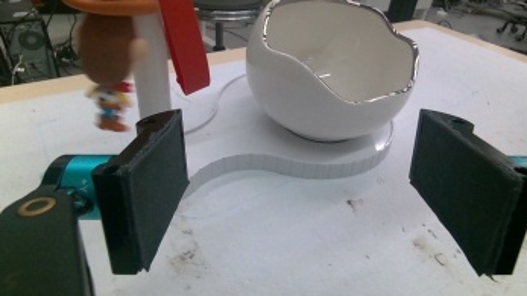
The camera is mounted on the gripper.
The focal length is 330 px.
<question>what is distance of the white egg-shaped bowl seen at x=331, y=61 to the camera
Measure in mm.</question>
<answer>Somewhere near 317 millimetres.</answer>
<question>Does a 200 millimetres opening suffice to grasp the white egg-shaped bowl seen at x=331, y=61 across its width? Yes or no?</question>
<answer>yes</answer>
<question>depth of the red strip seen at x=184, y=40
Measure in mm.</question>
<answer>I'd estimate 165 millimetres.</answer>
